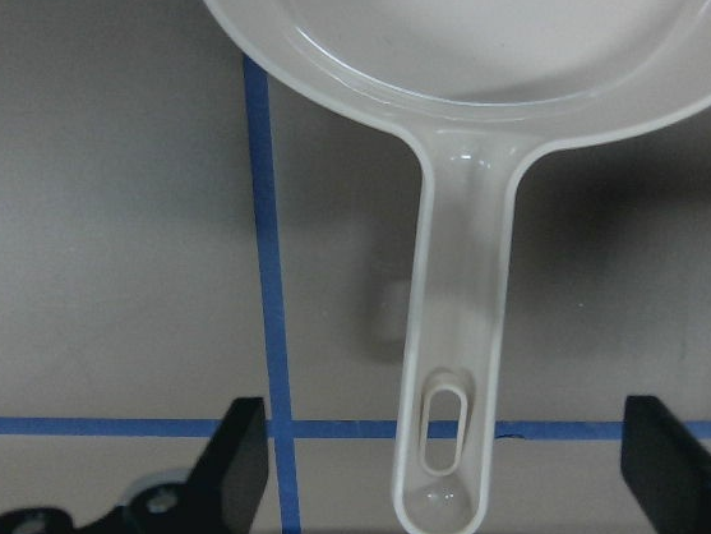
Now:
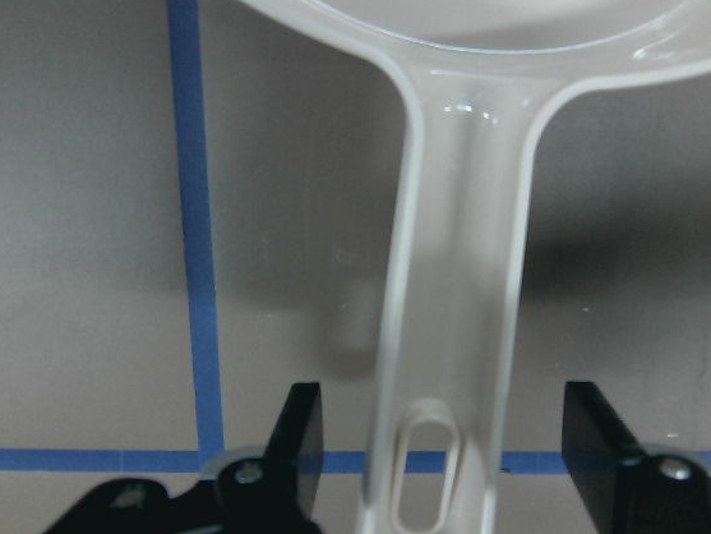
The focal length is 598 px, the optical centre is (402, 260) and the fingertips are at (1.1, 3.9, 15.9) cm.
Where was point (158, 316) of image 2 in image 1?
[239, 316]
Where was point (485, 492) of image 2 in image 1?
[485, 439]
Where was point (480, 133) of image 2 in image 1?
[478, 175]
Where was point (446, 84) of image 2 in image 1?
[450, 140]
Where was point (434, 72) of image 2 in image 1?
[440, 131]
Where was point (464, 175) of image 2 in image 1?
[466, 207]
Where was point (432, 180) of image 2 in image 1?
[442, 212]
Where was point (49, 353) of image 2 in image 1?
[156, 344]
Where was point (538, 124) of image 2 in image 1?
[519, 171]
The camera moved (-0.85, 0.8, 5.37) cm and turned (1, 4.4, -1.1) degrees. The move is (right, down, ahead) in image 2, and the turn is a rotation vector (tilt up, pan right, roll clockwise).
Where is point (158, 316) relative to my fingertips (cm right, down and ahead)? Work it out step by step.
Match in image 1: (239, 316)
Lens distortion: small
Corrected for the turn = (239, 316) rotated by (-1, -4.4, 1.1) degrees = (187, 324)
Shift in x = 187 - 158 = 29 px
Pixels from centre = 187 - 402 = -215 px
Depth = (focal length · move right - pixels from centre · move ahead) / shift = (598 · (-0.85) - (-215) · 5.37) / 29 = (-508.3 - (-1154.55)) / 29 = 646.25 / 29 = 22.3 cm
Right of the camera = (x - centre x) · depth / focal length = (158 - 402) · 22.3 / 598 = -9.1 cm
Down from the camera = (y - centre y) · depth / focal length = (316 - 260) · 22.3 / 598 = 2.1 cm
From the fingertips = (right, down, depth) - fingertips = (-9.1, 2.1, 22.3) - (1.1, 3.9, 15.9) = (-10.2, -1.8, 6.4) cm
Between the fingers? no
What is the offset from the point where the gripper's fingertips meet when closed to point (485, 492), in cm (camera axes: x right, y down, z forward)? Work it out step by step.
Match in image 1: (485, 439)
Lens distortion: small
Corrected for the turn = (485, 439) rotated by (-1, -4.4, 1.1) degrees = (435, 450)
Shift in x = 435 - 485 = -50 px
Pixels from centre = 435 - 402 = 33 px
Depth = (focal length · move right - pixels from centre · move ahead) / shift = (598 · (-0.85) - 33 · 5.37) / (-50) = (-508.3 - 177.21) / (-50) = -685.51 / (-50) = 13.7 cm
Right of the camera = (x - centre x) · depth / focal length = (485 - 402) · 13.7 / 598 = 1.9 cm
Down from the camera = (y - centre y) · depth / focal length = (492 - 260) · 13.7 / 598 = 5.3 cm
From the fingertips = (right, down, depth) - fingertips = (1.9, 5.3, 13.7) - (1.1, 3.9, 15.9) = (0.8, 1.4, -2.2) cm
Between the fingers? yes
